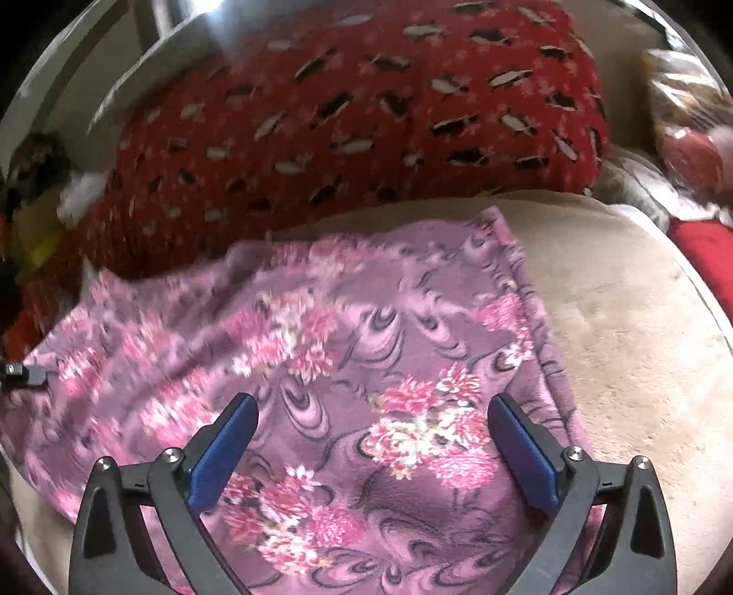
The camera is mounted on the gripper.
Guess how far the surface at (206, 443) is from the lens.
around 72 mm
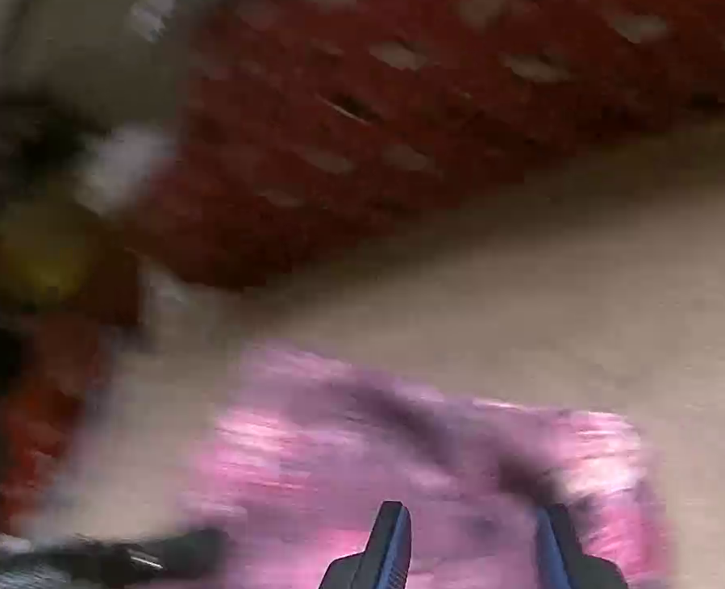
Guess how far the surface at (112, 361) is from the lens.
around 793 mm
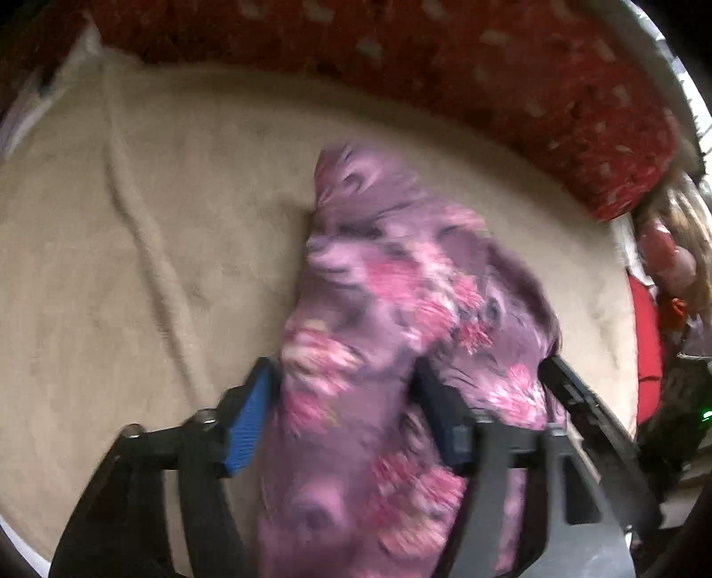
Guess how far the surface at (278, 293) is from the lens.
around 131 mm
